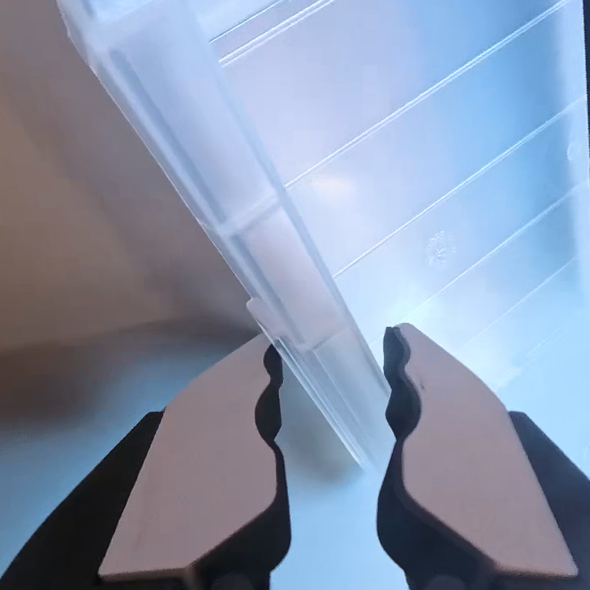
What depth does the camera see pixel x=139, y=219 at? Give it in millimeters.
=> 126
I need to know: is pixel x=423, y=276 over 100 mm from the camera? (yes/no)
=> Yes
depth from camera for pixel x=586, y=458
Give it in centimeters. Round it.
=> 22
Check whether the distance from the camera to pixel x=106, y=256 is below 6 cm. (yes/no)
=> No
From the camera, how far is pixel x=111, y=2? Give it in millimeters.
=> 97
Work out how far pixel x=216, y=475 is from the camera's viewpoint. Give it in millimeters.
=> 75
